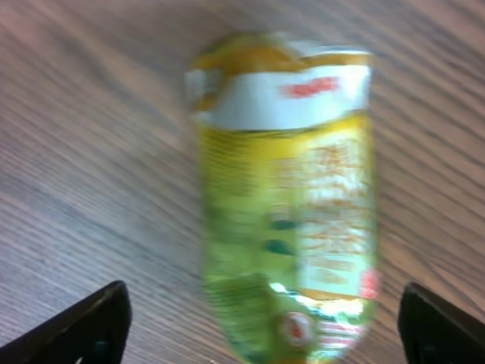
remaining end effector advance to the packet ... 5.5 centimetres
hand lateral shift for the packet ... right 0.6 centimetres
